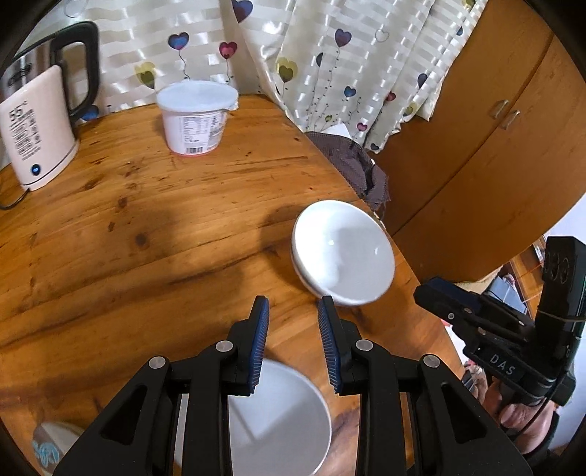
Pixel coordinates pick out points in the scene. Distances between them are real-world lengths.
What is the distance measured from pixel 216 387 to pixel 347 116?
36.00 inches

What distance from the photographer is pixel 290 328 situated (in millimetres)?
214

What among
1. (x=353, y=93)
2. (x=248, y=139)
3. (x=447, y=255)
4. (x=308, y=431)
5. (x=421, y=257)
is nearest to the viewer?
(x=308, y=431)

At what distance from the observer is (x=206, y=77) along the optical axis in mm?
402

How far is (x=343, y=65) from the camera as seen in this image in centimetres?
54.0

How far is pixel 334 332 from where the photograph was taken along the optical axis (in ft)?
0.29

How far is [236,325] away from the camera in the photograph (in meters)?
0.10

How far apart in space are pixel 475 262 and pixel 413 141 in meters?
0.55

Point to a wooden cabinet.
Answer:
(492,125)

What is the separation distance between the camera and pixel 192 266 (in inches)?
8.45

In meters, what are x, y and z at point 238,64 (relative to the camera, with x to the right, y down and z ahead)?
(-0.127, -0.438, 0.401)

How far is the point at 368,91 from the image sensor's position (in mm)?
629

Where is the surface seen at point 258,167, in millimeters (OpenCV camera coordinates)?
(-49, -116, 318)

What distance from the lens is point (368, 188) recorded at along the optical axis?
25.95 inches

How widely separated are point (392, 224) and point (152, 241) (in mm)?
1001

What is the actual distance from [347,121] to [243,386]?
3.015ft

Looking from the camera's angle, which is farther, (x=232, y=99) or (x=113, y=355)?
(x=232, y=99)

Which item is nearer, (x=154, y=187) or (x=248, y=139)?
(x=154, y=187)
